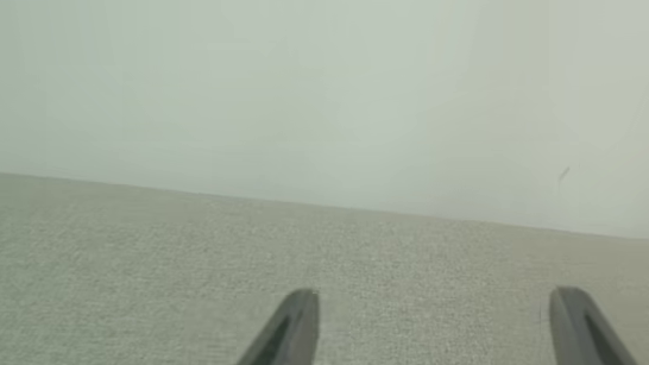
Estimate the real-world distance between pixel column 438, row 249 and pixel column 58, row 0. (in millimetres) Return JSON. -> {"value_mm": 375}
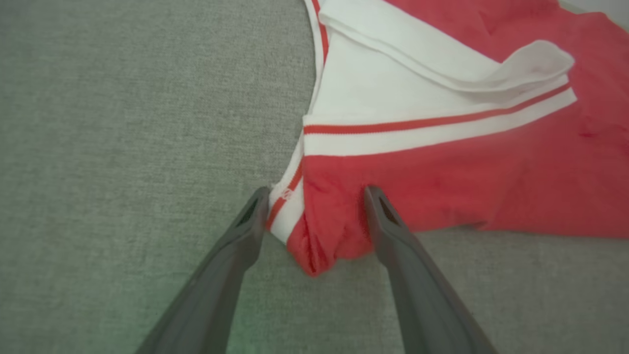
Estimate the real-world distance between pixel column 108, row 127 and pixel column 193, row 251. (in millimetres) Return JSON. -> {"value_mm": 67}
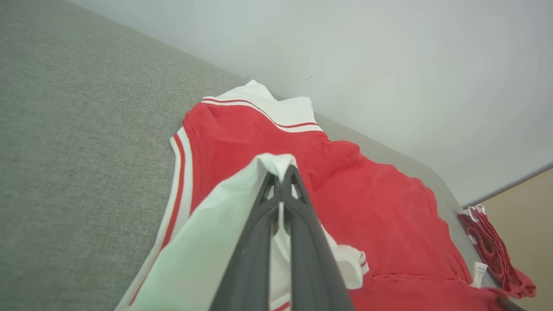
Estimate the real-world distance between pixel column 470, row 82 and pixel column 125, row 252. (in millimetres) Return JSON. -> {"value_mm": 760}
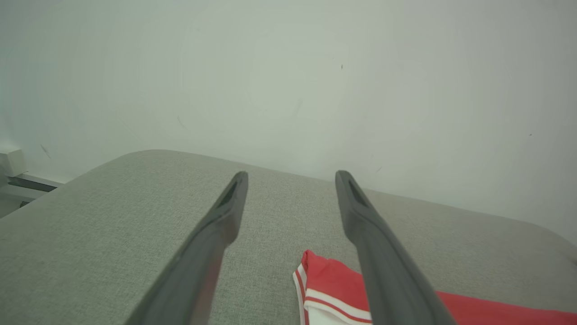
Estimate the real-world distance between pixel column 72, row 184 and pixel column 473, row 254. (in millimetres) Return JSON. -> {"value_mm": 637}
